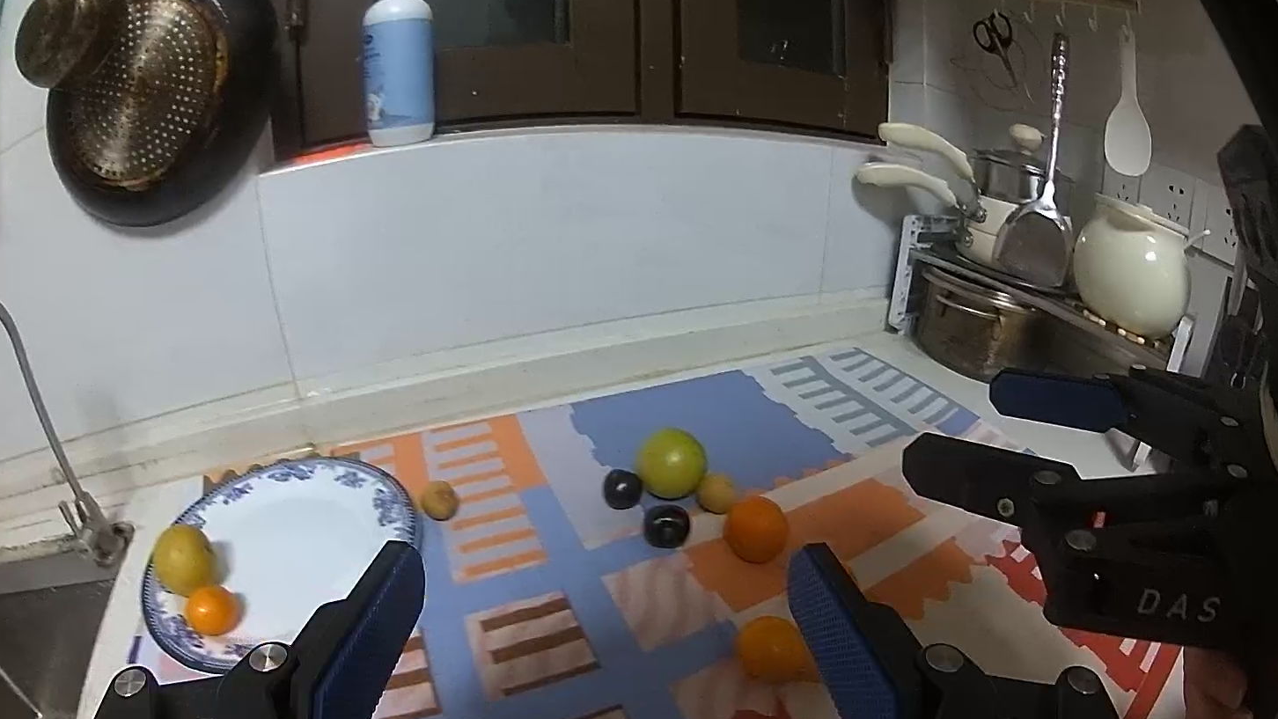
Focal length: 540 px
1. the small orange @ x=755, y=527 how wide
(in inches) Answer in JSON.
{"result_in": 1.6}
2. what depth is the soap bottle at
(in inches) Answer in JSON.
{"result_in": 13.7}
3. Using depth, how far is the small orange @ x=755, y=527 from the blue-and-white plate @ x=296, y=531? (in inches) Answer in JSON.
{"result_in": 12.6}
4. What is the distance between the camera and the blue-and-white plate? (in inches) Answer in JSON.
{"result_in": 13.5}
